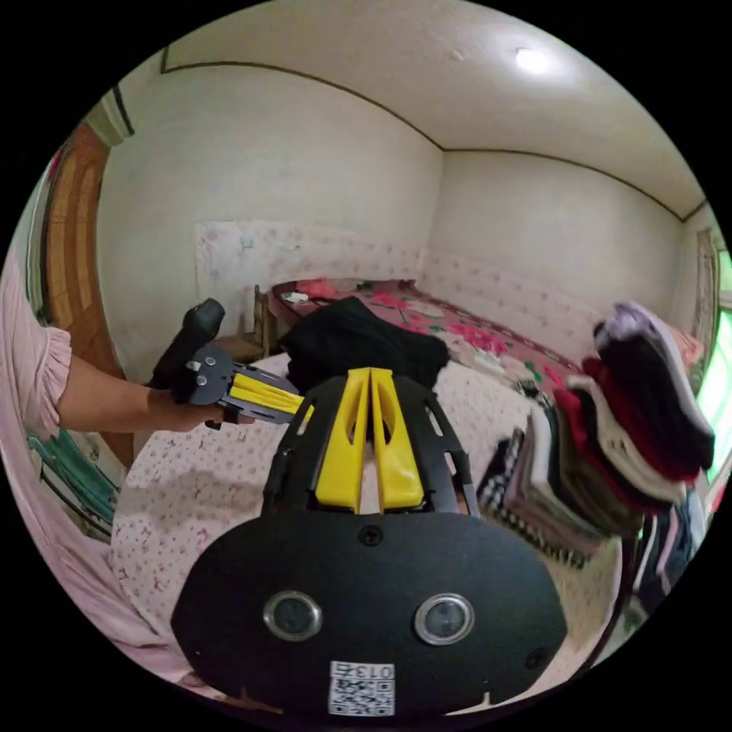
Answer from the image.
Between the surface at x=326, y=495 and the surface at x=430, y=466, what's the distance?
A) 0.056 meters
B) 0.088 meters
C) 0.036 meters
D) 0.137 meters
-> C
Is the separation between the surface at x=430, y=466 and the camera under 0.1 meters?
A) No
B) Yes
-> B
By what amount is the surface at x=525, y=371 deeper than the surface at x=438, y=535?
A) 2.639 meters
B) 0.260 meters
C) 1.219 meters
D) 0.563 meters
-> C
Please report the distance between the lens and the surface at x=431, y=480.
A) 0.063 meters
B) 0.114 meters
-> A
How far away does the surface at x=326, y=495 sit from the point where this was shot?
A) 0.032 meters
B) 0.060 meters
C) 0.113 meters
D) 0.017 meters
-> B
